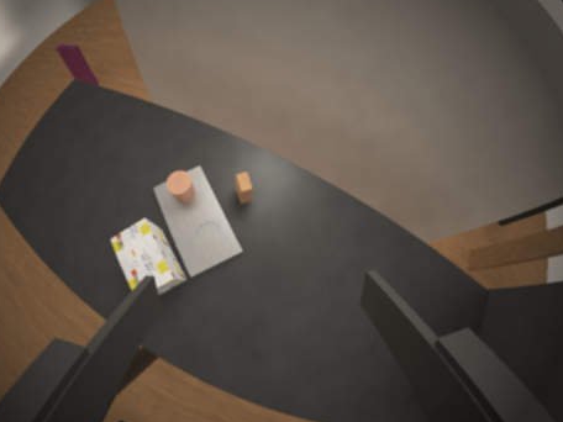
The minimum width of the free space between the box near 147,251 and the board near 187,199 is 0.01 m.
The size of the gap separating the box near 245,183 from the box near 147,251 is 0.17 m.
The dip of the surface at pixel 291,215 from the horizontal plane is 0 degrees.
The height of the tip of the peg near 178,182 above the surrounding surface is 0.05 m.
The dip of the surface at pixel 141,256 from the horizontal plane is 0 degrees.
